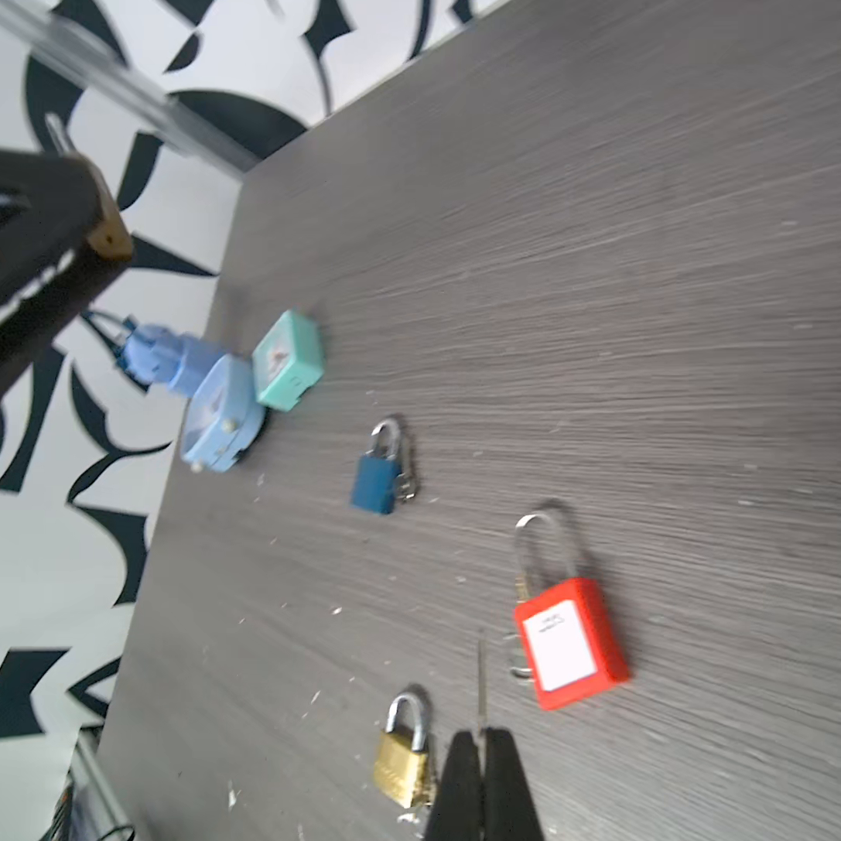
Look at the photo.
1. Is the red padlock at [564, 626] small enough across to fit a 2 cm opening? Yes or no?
no
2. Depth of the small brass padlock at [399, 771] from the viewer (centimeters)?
29
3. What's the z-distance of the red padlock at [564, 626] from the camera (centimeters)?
23
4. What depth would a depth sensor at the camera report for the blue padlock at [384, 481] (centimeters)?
35
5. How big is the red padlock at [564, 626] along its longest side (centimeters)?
9
